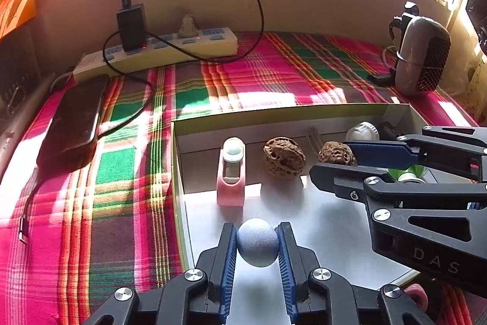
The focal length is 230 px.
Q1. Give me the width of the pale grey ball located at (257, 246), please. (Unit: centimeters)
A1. 2.5cm

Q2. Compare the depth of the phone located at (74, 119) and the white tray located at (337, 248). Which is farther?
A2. the phone

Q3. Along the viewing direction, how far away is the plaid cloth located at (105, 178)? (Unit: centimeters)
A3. 16.4cm

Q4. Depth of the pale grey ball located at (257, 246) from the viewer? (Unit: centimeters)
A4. 10.9cm

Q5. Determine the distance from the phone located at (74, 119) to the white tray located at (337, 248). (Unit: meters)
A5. 0.278m

